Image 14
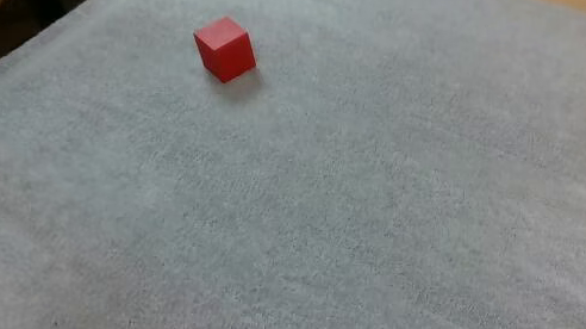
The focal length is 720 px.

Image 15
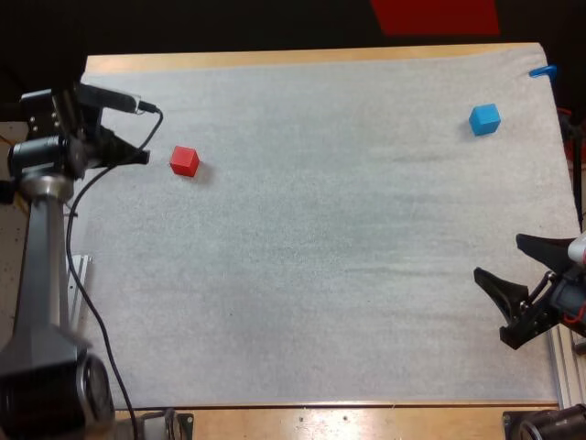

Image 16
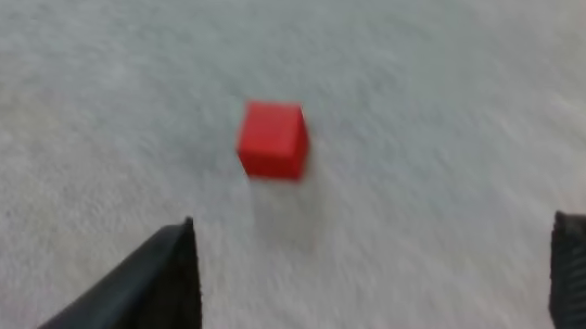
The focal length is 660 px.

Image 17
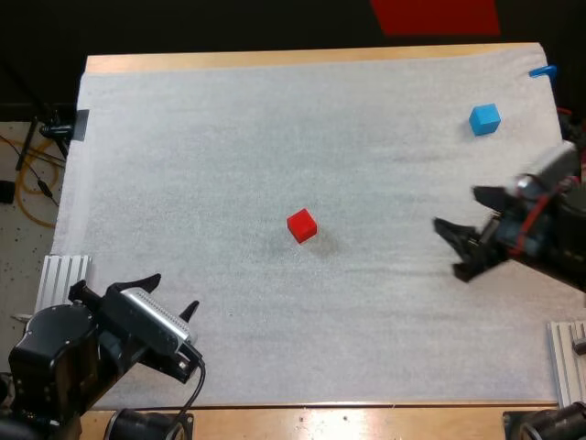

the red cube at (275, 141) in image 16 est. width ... 50 mm
